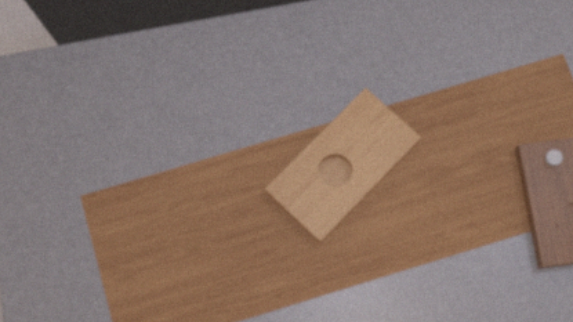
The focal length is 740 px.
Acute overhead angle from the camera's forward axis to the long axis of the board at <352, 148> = 49°
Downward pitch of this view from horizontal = 74°
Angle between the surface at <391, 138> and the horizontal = 0°
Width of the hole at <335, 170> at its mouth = 4.6 cm
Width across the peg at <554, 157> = 2.1 cm
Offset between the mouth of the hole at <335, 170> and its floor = 1.6 cm
